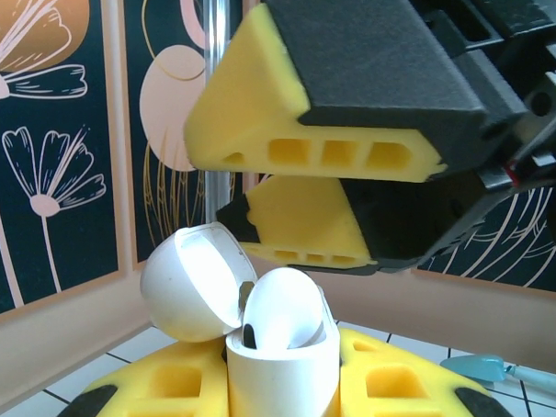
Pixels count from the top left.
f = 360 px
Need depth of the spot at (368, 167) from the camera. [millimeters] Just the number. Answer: 88
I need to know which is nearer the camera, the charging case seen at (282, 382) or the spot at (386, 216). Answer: charging case seen at (282, 382)
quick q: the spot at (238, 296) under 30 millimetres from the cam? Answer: No.
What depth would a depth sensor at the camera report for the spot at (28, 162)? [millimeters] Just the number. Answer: 490
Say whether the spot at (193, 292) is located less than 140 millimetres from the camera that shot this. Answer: Yes.
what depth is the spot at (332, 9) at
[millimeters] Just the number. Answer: 84
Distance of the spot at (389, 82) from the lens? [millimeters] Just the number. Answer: 74
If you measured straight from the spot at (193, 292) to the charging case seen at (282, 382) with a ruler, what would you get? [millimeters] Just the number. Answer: 21
